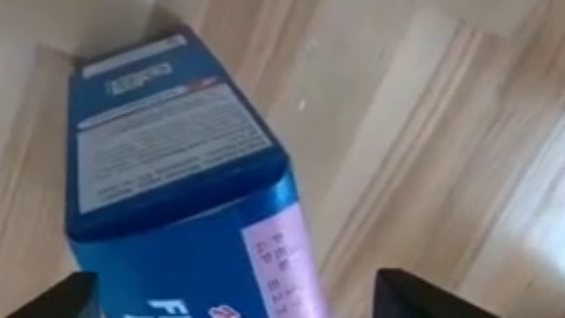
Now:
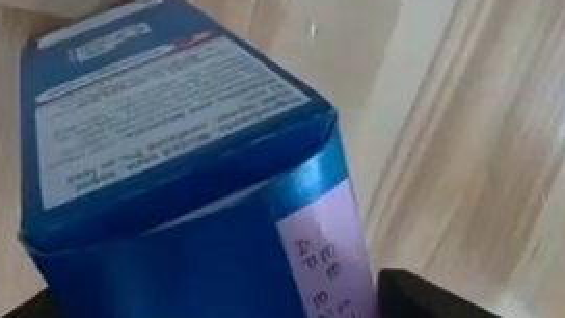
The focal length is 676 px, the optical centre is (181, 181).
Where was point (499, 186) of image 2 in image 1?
[435, 251]
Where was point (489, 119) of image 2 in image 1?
[433, 195]
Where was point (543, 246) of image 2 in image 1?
hidden
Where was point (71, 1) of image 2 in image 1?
[112, 52]
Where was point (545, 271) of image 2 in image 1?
out of view
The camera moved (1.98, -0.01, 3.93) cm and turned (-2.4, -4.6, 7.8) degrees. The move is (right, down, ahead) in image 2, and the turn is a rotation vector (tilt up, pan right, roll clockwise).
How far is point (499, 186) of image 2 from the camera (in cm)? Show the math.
Match in image 1: (435, 251)
Lens distortion: small
With the camera's turn undone = (435, 251) rotated by (2.4, 4.6, -7.8) degrees = (504, 185)
Parallax in x = 504 - 499 = 5 px, too small to triangulate
Depth: about 23.6 cm
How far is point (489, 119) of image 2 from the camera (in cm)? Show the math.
Match in image 1: (433, 195)
Lens distortion: small
With the camera's turn undone = (433, 195) rotated by (2.4, 4.6, -7.8) degrees = (495, 127)
Parallax in y = 127 - 119 = 8 px, too small to triangulate
Depth: about 22.5 cm
